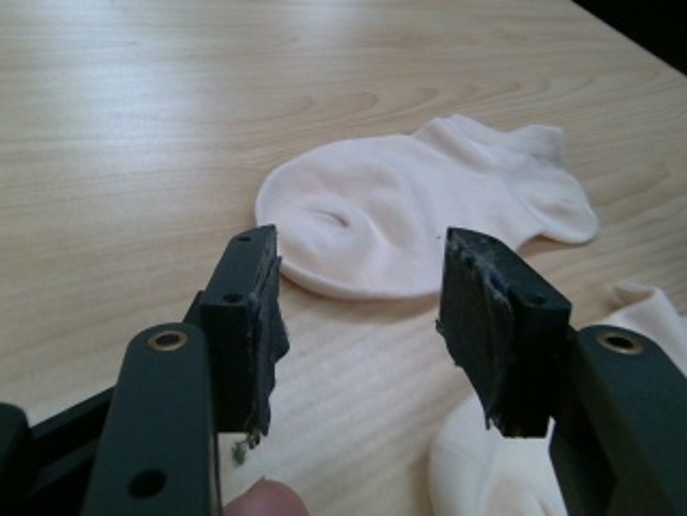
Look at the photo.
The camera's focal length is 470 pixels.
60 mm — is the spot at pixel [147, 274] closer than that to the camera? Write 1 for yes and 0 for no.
0

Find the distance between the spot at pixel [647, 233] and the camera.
258 mm

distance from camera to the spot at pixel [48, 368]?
120 mm

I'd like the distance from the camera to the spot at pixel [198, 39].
250 mm

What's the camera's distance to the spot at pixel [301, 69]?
261 mm

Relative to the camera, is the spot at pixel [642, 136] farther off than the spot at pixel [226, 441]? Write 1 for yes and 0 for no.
1

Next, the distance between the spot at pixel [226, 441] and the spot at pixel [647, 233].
245 mm

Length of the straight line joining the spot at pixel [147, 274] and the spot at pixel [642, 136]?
350 mm

